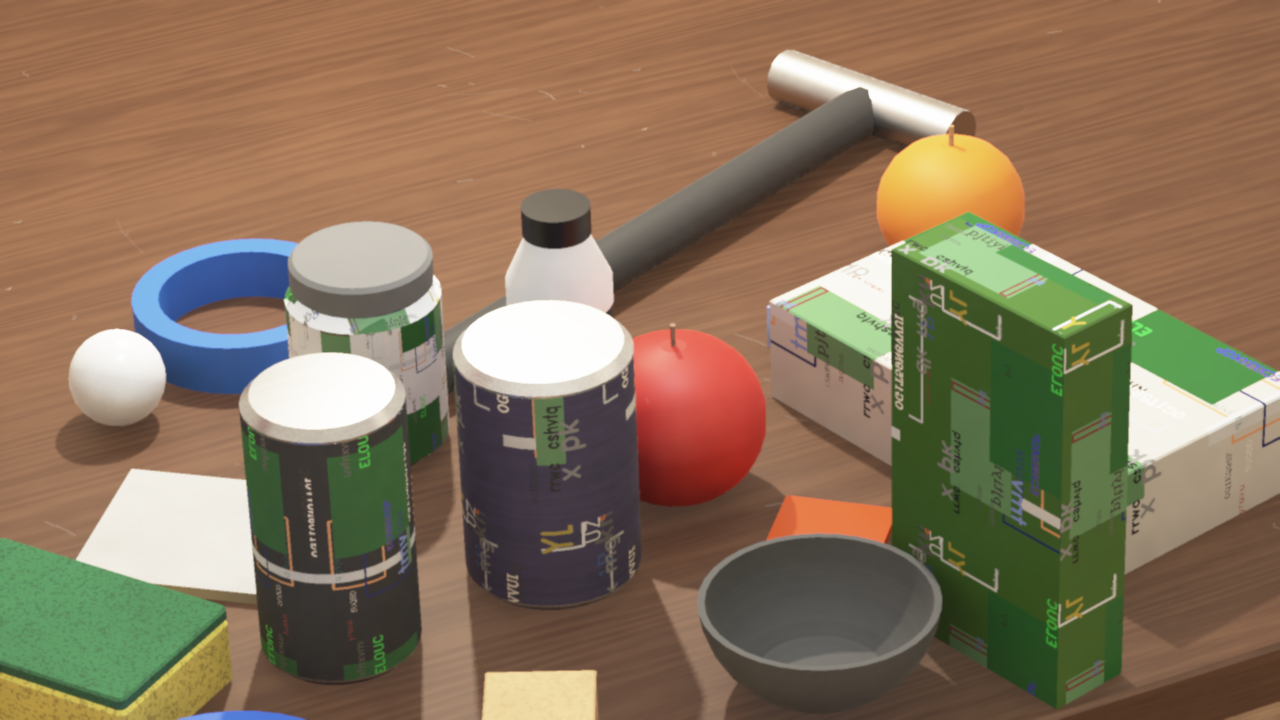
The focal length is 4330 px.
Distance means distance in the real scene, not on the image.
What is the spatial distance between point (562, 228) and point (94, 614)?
26.6 centimetres

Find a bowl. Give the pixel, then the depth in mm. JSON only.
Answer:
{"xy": [819, 619], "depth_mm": 1766}

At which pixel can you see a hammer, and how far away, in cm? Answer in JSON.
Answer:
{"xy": [767, 164], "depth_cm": 207.4}

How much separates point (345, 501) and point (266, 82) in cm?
55.3

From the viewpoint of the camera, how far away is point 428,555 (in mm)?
1831

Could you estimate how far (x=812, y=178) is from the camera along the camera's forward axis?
2.107m

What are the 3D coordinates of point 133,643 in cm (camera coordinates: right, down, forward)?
(-20.1, 11.3, 171.7)

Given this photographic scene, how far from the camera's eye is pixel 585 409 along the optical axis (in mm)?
1743

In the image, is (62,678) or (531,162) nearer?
(62,678)

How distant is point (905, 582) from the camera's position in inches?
68.88

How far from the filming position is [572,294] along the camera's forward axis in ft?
6.072

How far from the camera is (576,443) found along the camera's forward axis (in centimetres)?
174.9

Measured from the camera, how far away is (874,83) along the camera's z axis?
7.002ft

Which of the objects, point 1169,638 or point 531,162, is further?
point 531,162

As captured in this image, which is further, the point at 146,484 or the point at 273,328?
the point at 273,328

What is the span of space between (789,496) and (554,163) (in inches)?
13.13

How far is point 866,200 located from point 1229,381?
301 millimetres

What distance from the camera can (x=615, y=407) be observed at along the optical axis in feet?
5.756

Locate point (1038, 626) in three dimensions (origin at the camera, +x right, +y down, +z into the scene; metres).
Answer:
(0.157, 0.105, 1.709)
